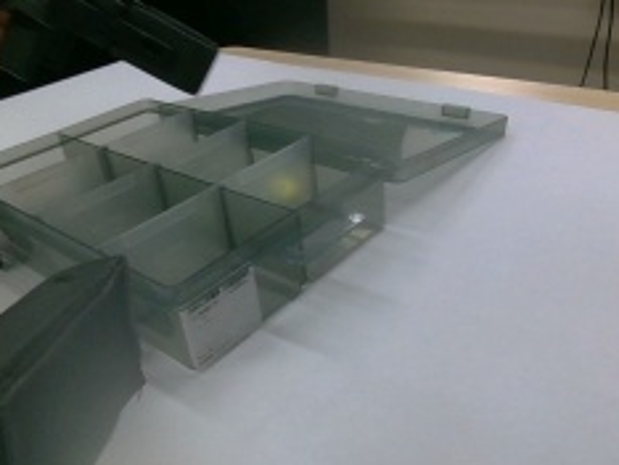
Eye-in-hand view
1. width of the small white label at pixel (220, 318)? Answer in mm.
Around 34 mm, I'd say.
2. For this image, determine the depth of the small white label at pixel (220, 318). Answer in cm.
I'd estimate 21.4 cm.
